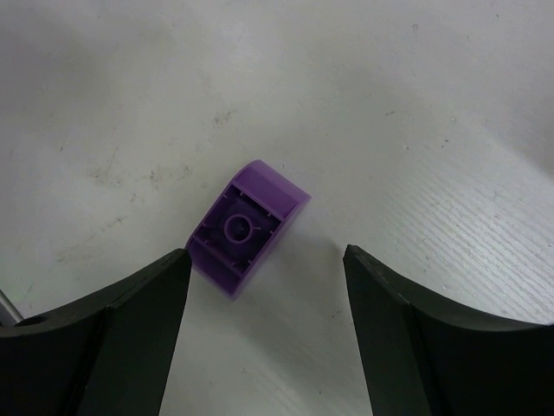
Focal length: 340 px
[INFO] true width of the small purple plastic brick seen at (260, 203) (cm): 3.3
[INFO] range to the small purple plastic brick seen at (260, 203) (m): 0.151
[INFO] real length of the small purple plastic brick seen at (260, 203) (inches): 2.3
